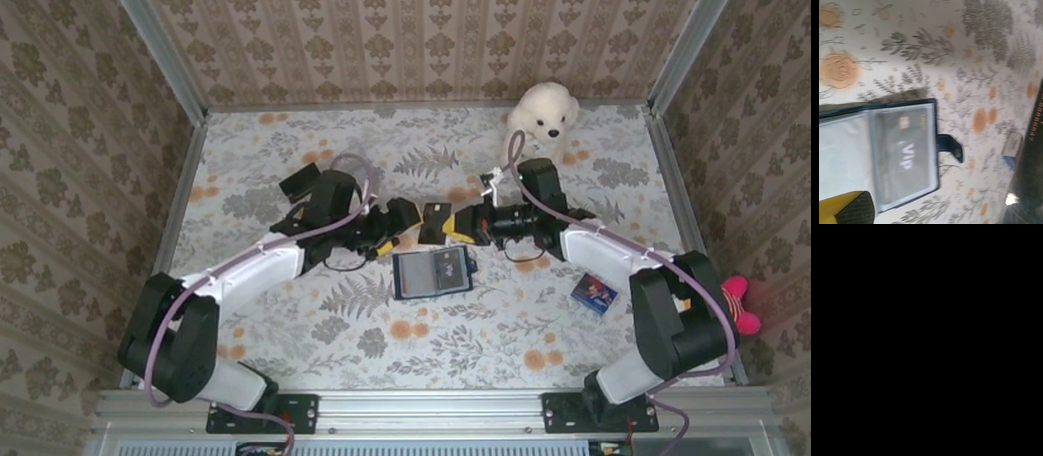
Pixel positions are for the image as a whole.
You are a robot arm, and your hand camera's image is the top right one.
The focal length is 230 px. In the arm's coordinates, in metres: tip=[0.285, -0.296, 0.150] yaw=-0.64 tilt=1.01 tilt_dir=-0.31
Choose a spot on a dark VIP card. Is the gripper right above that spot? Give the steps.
Dark VIP card: pixel (906, 151)
Where the gripper would land: (821, 149)
Error right in the picture ≈ 0.073 m
Error up in the picture ≈ -0.022 m
Picture right, in the arm's axes = (cos(yaw), sin(yaw)) = (cos(-0.64), sin(-0.64)) = (0.802, -0.597)
Picture up, in the arm's axes = (-sin(yaw), cos(yaw)) = (0.597, 0.802)
Move = error right × picture right + error up × picture up = 0.073 × (0.802, -0.597) + (-0.022) × (0.597, 0.802) = (0.045, -0.061) m
Target = tip + move = (0.285, -0.296) + (0.045, -0.061) = (0.330, -0.357) m
Length of the move = √(0.045² + (-0.061)²) = 0.076 m
Lined up (within 0.02 m)? 0.076 ≥ 0.02, so no
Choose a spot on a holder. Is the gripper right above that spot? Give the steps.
Holder: pixel (1012, 148)
Where the gripper would land: (821, 149)
Error right in the picture ≈ 0.326 m
Error up in the picture ≈ -0.089 m
Picture right, in the arm's axes = (cos(yaw), sin(yaw)) = (cos(-0.64), sin(-0.64)) = (0.802, -0.597)
Picture up, in the arm's axes = (-sin(yaw), cos(yaw)) = (0.597, 0.802)
Move = error right × picture right + error up × picture up = 0.326 × (0.802, -0.597) + (-0.089) × (0.597, 0.802) = (0.208, -0.266) m
Target = tip + move = (0.285, -0.296) + (0.208, -0.266) = (0.493, -0.562) m
Length of the move = √(0.208² + (-0.266)²) = 0.338 m
Lined up (within 0.02 m)? 0.338 ≥ 0.02, so no
